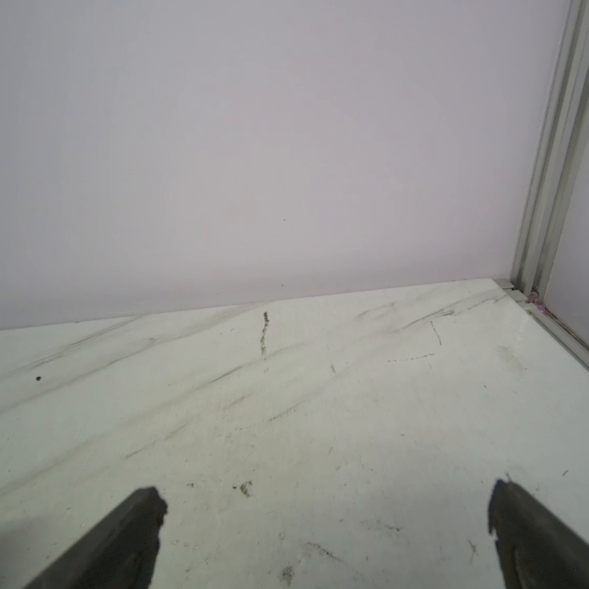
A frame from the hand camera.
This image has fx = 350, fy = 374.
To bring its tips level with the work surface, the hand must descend 12.1 cm.
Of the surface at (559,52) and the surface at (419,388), the surface at (419,388) is lower.
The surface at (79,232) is 8.8 cm above the work surface.
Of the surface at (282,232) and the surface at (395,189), the surface at (395,189) is higher.
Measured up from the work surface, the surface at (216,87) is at 21.7 cm.
